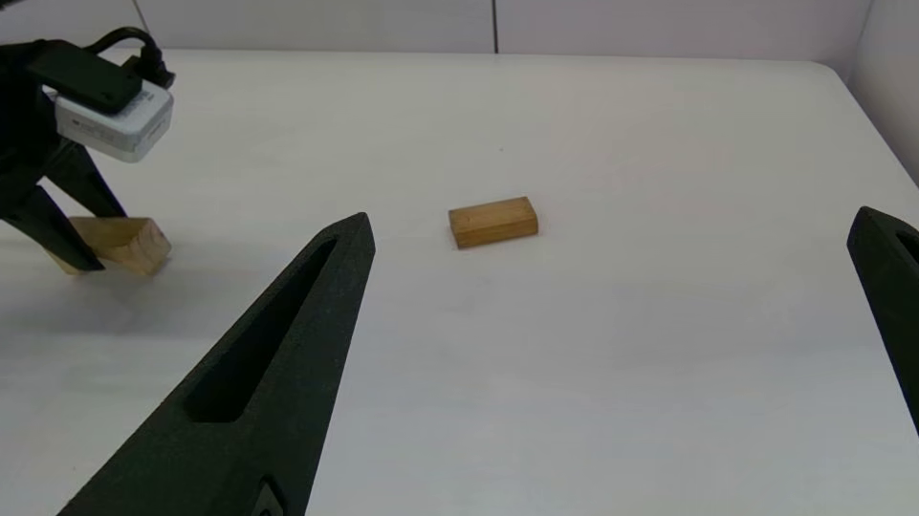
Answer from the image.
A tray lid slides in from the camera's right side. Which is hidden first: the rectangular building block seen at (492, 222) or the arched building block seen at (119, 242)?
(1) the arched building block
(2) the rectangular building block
2
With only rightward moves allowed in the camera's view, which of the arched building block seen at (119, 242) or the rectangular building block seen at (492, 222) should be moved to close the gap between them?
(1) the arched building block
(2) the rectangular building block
1
